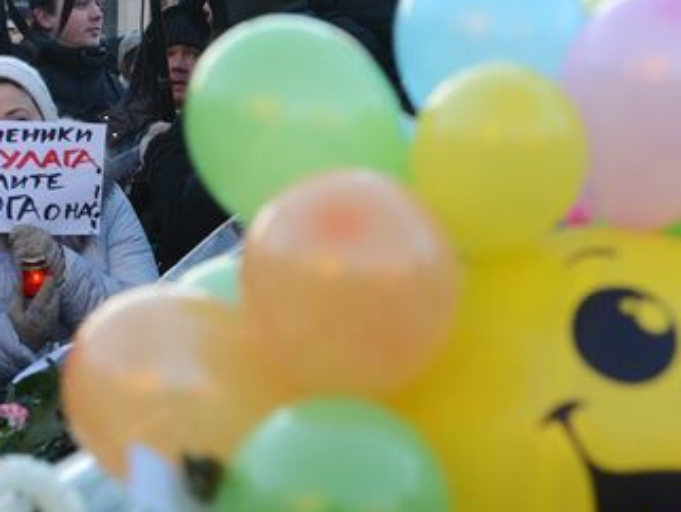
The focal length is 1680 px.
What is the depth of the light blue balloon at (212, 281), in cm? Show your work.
Edge pixels: (177, 280), (239, 280)
True size ≈ 6.1 cm
Size in pixels = 239 - 177 = 62 px
Depth = focal length * true size / size in pixels = 1680 * 6.1 / 62 = 165.3 cm
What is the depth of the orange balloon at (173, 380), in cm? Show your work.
Edge pixels: (62, 398), (285, 398)
True size ≈ 19.9 cm
Size in pixels = 285 - 62 = 223 px
Depth = focal length * true size / size in pixels = 1680 * 19.9 / 223 = 149.9 cm
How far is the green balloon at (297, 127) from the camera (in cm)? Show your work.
Edge pixels: (186, 144), (393, 89)
True size ≈ 20.4 cm
Size in pixels = sqrt((393 - 186)^2 + (144 - 89)^2) = 214 px
Depth = focal length * true size / size in pixels = 1680 * 20.4 / 214 = 160.1 cm
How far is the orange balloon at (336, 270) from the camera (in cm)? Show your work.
Edge pixels: (349, 170), (349, 395)
True size ≈ 18.7 cm
Size in pixels = 395 - 170 = 225 px
Depth = focal length * true size / size in pixels = 1680 * 18.7 / 225 = 139.6 cm
